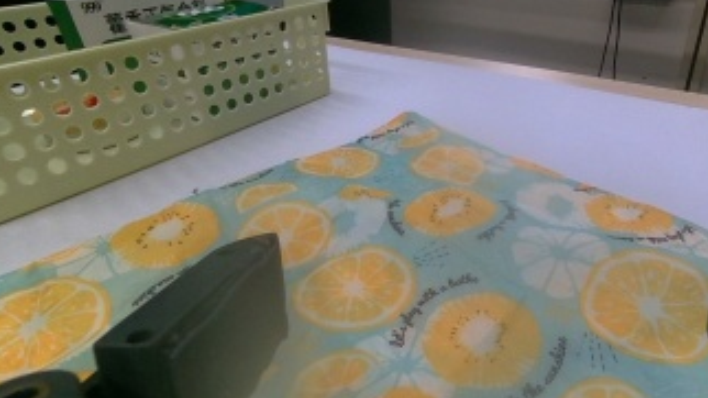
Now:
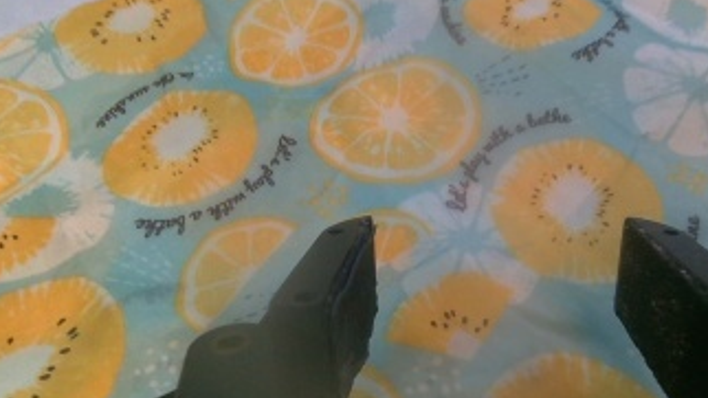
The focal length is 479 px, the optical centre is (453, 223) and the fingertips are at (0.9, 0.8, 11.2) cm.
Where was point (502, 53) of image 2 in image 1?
[430, 239]
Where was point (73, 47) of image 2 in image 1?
[122, 251]
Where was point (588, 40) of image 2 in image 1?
[487, 227]
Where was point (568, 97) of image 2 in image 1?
[476, 265]
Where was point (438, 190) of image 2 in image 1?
[384, 333]
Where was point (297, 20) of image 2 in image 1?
[286, 226]
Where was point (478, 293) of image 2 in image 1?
out of view
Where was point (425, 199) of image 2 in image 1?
[374, 340]
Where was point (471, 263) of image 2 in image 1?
[406, 381]
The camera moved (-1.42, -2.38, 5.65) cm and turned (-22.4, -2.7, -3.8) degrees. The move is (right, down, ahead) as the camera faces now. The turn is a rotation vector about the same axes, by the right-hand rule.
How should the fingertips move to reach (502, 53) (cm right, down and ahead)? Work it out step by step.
Match in image 1: (430, 239)
Lens distortion: small
Corrected for the turn = (430, 239) rotated by (22.4, 2.7, 3.8) degrees = (458, 43)
Disparity in x = 458 - 502 = -44 px
Pixels from centre = 458 - 453 = 5 px
Depth = (focal length * move right - pixels from centre * move ahead) / disparity = (479 * (-1.42) - 5 * 5.65) / (-44) = (-680.18 - 28.25) / (-44) = -708.43 / (-44) = 16.1 cm
Right of the camera = (x - centre x) * depth / focal length = (502 - 453) * 16.1 / 479 = 1.6 cm
Down from the camera = (y - centre y) * depth / focal length = (53 - 223) * 16.1 / 479 = -5.7 cm
From the fingertips = (right, down, depth) - fingertips = (1.6, -5.7, 16.1) - (0.9, 0.8, 11.2) = (0.7, -6.5, 4.9) cm
Would closing now pinch that exact spot? no
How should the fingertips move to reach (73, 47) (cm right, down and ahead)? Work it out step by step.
Match in image 1: (122, 251)
Lens distortion: small
Corrected for the turn = (122, 251) rotated by (22.4, 2.7, 3.8) degrees = (140, 37)
Disparity in x = 140 - 73 = 67 px
Pixels from centre = 140 - 453 = -313 px
Depth = (focal length * move right - pixels from centre * move ahead) / disparity = (479 * (-1.42) - (-313) * 5.65) / 67 = (-680.18 - (-1768.45)) / 67 = 1088.27 / 67 = 16.2 cm
Right of the camera: about -13.0 cm
Down from the camera: about -6.1 cm
From the fingertips = (right, down, depth) - fingertips = (-13.0, -6.1, 16.2) - (0.9, 0.8, 11.2) = (-13.9, -6.9, 5.0) cm
Would closing now pinch that exact spot? no
